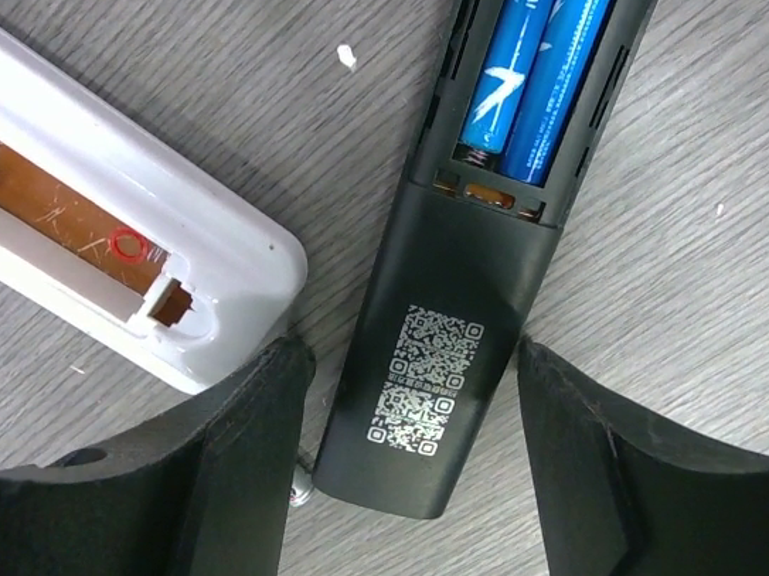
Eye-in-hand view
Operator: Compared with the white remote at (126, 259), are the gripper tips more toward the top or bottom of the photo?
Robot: bottom
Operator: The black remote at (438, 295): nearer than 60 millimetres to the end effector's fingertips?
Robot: yes
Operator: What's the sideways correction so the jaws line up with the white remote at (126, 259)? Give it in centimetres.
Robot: left 6.9 centimetres
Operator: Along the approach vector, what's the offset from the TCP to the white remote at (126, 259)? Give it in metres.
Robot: 0.010 metres
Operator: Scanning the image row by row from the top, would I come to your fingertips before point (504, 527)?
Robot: yes
